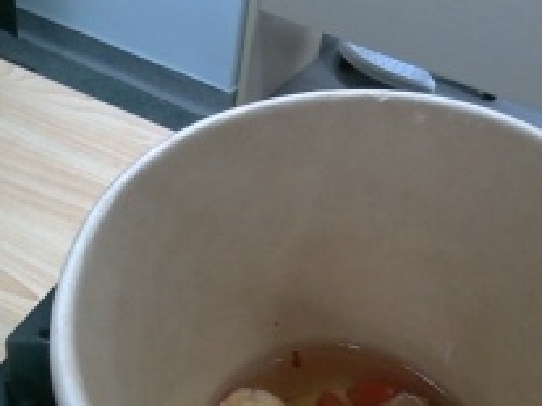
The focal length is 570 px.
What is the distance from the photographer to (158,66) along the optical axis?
1.687m

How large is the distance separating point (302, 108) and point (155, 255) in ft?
0.117

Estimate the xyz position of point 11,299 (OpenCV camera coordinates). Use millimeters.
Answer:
(-133, 50, 295)

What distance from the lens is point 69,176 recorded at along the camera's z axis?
0.383 metres

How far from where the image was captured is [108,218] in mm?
80

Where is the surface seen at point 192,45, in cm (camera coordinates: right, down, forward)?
(-21.6, -43.5, 161.4)

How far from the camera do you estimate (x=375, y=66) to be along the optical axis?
190.1 cm

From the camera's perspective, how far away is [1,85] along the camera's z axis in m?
0.460

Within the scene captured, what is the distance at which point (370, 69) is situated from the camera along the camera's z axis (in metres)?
1.919

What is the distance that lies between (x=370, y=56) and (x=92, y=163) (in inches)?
65.20

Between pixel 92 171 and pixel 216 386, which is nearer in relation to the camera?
pixel 216 386

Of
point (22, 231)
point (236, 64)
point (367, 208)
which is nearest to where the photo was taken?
point (367, 208)

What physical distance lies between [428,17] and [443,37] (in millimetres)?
60

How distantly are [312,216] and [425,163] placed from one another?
26 mm

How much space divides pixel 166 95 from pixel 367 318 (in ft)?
5.353

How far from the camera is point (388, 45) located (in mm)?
1399

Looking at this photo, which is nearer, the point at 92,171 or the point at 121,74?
the point at 92,171

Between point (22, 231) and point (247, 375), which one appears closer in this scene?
point (247, 375)

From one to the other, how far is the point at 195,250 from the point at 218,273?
0.012 metres

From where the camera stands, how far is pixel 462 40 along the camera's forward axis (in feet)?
4.307

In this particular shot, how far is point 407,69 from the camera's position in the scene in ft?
6.224

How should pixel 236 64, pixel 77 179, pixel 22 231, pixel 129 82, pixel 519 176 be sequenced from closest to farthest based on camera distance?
pixel 519 176, pixel 22 231, pixel 77 179, pixel 236 64, pixel 129 82

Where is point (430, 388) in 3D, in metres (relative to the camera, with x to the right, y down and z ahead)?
(0.038, 0.044, 0.131)
